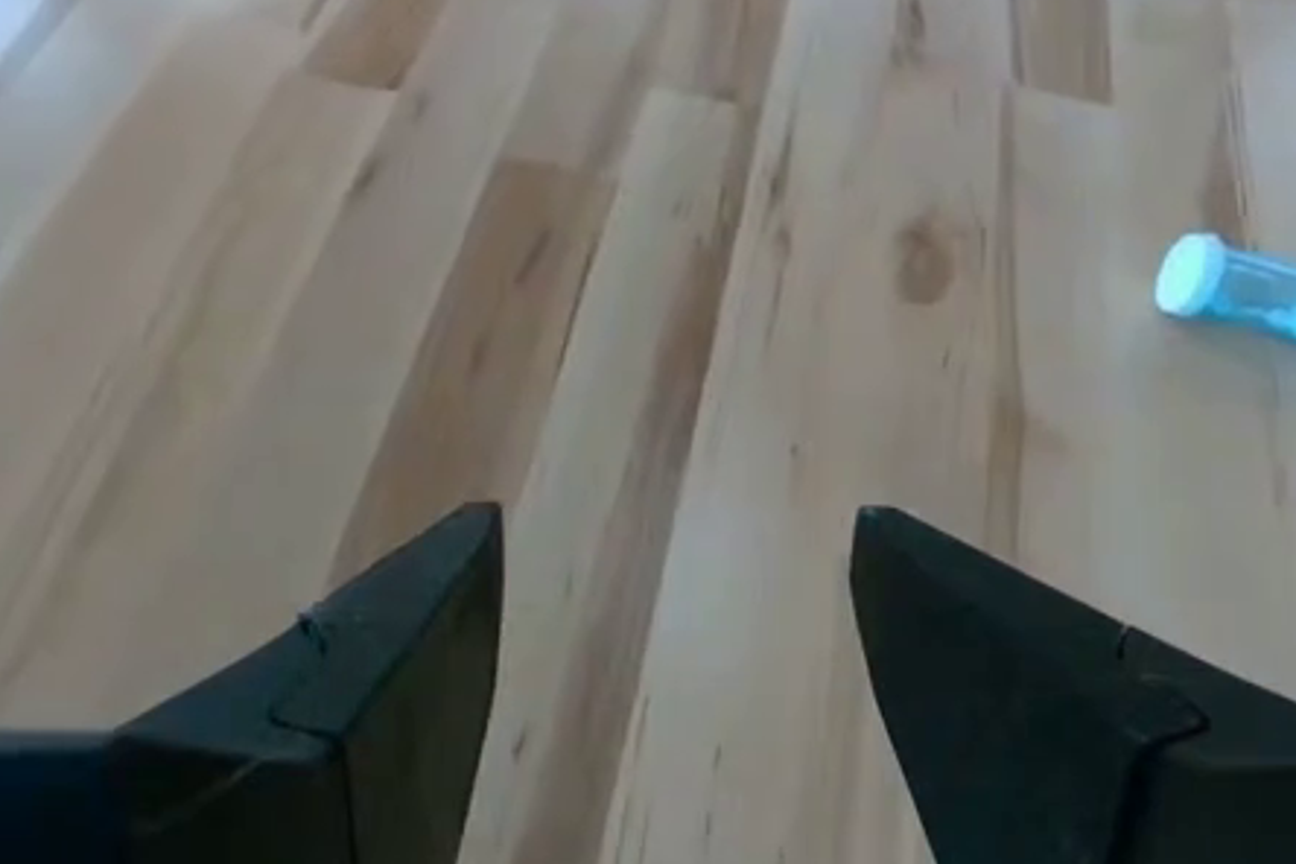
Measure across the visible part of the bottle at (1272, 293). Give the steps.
Physical span ≈ 2.4 cm
Edge pixels: (1265, 331), (1281, 256)
Span in pixels = √((1281 − 1265)² + (331 − 256)²) = 77 px
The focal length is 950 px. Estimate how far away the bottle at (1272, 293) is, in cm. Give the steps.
Depth = focal length × physical span / span in pixels = 950 × 2.4 / 77 = 29.6 cm
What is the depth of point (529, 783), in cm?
23.2
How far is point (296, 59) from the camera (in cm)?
35.0
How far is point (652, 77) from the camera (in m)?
0.355
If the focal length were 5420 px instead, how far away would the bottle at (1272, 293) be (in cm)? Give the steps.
Depth = focal length × physical span / span in pixels = 5420 × 2.4 / 77 = 168.9 cm
